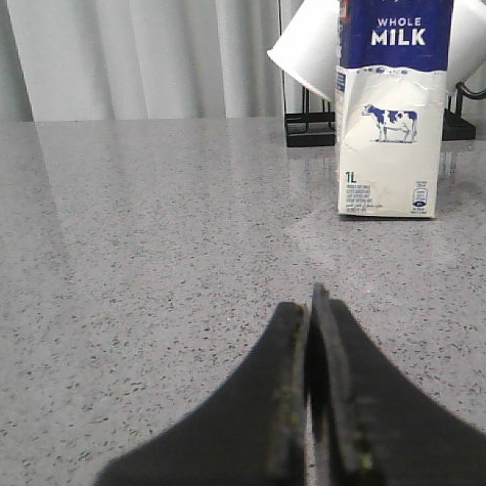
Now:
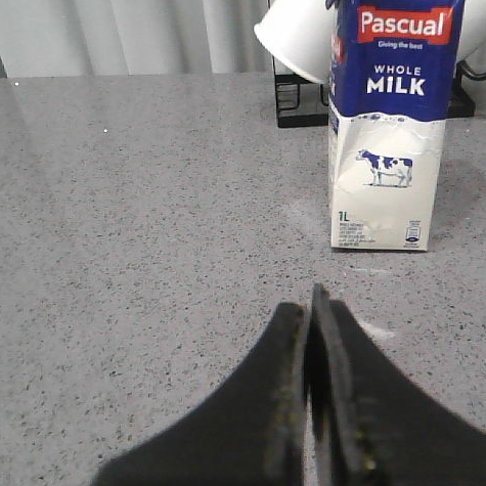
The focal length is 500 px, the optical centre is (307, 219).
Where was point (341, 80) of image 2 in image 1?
[347, 35]
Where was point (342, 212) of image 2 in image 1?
[349, 172]
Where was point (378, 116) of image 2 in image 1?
[382, 69]
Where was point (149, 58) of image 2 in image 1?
[169, 105]
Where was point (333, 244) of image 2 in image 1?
[340, 211]
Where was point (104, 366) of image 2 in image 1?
[105, 298]
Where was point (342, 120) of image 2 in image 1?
[348, 73]
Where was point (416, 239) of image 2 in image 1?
[424, 204]
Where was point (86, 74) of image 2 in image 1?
[108, 119]
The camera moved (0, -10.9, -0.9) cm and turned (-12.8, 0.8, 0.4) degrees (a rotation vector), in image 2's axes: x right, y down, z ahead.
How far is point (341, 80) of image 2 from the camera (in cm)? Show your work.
Same point in image 1: (347, 35)
Lens distortion: small
Without the rotation = (347, 35) rotated by (12.8, -0.8, -0.4) degrees = (342, -106)
Shift in y = -106 - 80 = -186 px
Pixels from centre = -106 - 219 = -325 px
Depth = (focal length * move down - pixels from centre * move ahead) / shift = (500 * (-10.9) - (-325) * (-0.9)) / (-186) = (-5450 - 292.5) / (-186) = -5742.5 / (-186) = 30.9 cm
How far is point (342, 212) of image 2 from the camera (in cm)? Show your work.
Same point in image 1: (349, 172)
Lens distortion: small
Without the rotation = (349, 172) rotated by (12.8, -0.8, -0.4) degrees = (343, 55)
Shift in y = 55 - 212 = -157 px
Pixels from centre = 55 - 219 = -164 px
Depth = (focal length * move down - pixels from centre * move ahead) / shift = (500 * (-10.9) - (-164) * (-0.9)) / (-157) = (-5450 - 147.6) / (-157) = -5597.6 / (-157) = 35.7 cm
